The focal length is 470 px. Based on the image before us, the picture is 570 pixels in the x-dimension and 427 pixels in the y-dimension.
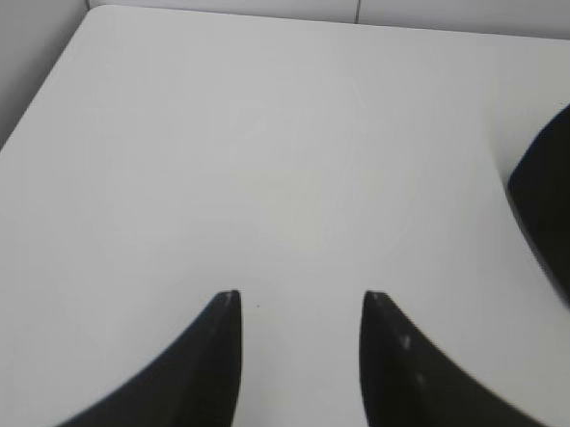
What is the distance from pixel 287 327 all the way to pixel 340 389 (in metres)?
0.049

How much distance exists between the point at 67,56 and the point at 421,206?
38.0cm

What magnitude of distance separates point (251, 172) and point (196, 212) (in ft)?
0.198

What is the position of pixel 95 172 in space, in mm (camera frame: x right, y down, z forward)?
(-150, -33, 379)

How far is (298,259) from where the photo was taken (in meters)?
0.335

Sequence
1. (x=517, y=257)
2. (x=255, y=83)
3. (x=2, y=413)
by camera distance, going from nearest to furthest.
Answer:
(x=2, y=413) → (x=517, y=257) → (x=255, y=83)

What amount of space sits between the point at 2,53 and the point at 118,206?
7.21 inches

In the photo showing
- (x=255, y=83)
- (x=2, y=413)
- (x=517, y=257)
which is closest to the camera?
(x=2, y=413)

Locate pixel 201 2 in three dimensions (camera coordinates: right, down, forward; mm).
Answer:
(-99, -249, 557)

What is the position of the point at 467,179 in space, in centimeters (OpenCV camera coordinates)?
(15.4, -2.9, 39.9)

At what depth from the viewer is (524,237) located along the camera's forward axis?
361mm

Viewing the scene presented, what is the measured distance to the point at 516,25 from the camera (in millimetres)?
576

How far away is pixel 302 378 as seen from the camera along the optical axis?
0.280 metres

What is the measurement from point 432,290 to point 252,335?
0.126 metres

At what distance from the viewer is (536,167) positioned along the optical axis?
354mm

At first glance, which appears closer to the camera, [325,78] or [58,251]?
[58,251]

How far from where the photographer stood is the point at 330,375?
0.923 ft

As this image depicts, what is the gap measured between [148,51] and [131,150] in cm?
15.9

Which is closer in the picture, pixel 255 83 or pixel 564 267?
pixel 564 267

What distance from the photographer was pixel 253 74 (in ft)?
1.595

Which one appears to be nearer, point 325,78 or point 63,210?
point 63,210

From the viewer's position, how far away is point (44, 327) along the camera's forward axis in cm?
29.1

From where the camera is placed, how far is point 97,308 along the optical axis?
30.1 cm
